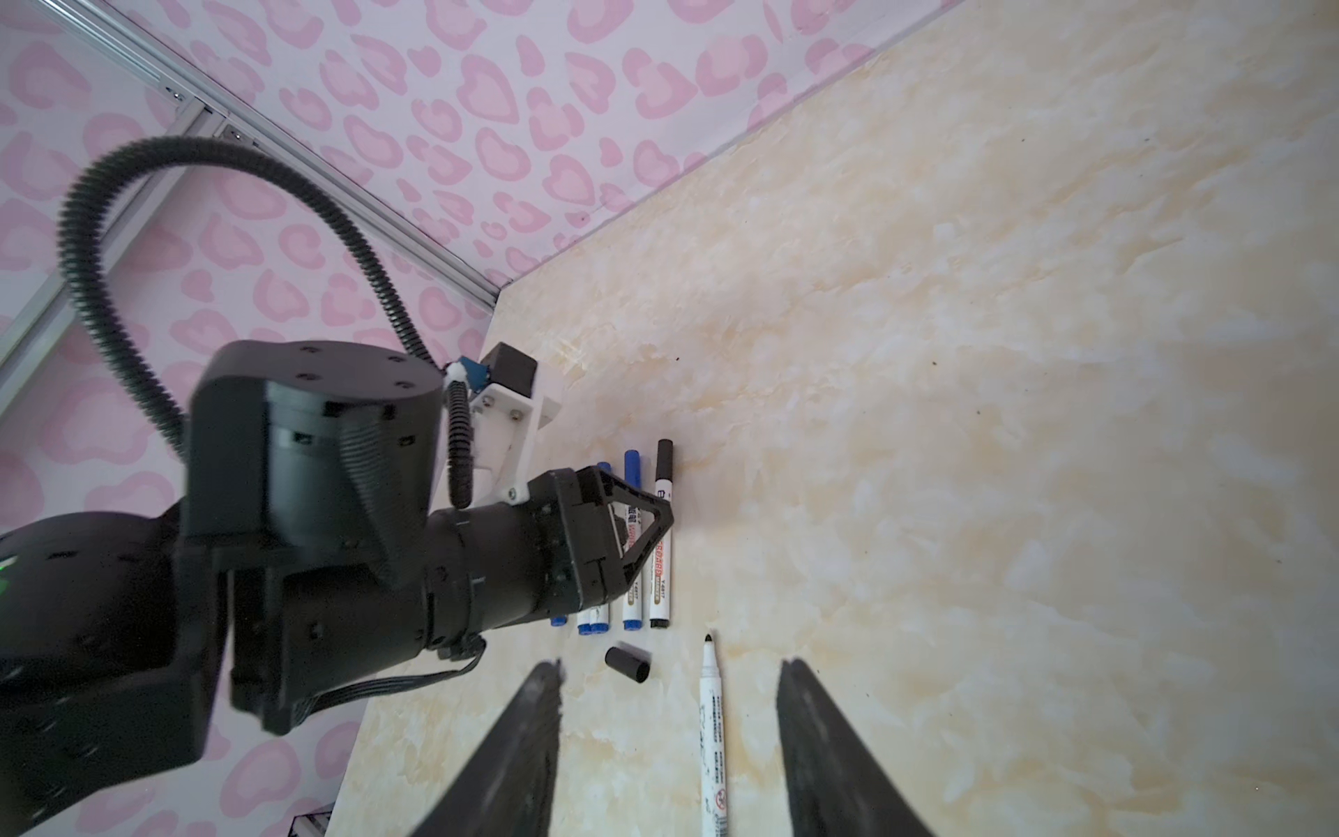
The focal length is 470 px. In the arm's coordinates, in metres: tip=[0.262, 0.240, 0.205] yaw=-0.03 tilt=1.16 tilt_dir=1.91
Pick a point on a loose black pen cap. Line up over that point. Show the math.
Loose black pen cap: at (628, 663)
Where the gripper would land: (927, 713)
Gap right in the image ≈ -0.183 m
Gap up in the image ≈ 0.033 m
Image right, in the arm's axes = (cos(yaw), sin(yaw)) = (cos(-0.03), sin(-0.03)) = (1.000, -0.030)
Image up, in the arm's axes = (-sin(yaw), cos(yaw)) = (0.030, 1.000)
Move = gap right · image right + gap up · image up = -0.183 · (1.000, -0.030) + 0.033 · (0.030, 1.000) = (-0.182, 0.038) m
New position = tip + move = (0.262, 0.240) + (-0.182, 0.038) = (0.080, 0.278) m
Length of the move = √((-0.182)² + 0.038²) = 0.186 m
Lined up before moving (within 0.02 m)? 0.186 ≥ 0.02, so no
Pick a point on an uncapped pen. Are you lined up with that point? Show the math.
Uncapped pen: at (713, 731)
Where the gripper would land: (927, 713)
Gap right in the image ≈ -0.115 m
Gap up in the image ≈ -0.006 m
Image right, in the arm's axes = (cos(yaw), sin(yaw)) = (cos(-0.03), sin(-0.03)) = (1.000, -0.030)
Image up, in the arm's axes = (-sin(yaw), cos(yaw)) = (0.030, 1.000)
Move = gap right · image right + gap up · image up = -0.115 · (1.000, -0.030) + (-0.006) · (0.030, 1.000) = (-0.115, -0.003) m
New position = tip + move = (0.262, 0.240) + (-0.115, -0.003) = (0.147, 0.237) m
Length of the move = √((-0.115)² + (-0.003)²) = 0.115 m
Lined up (within 0.02 m)? 0.115 ≥ 0.02, so no
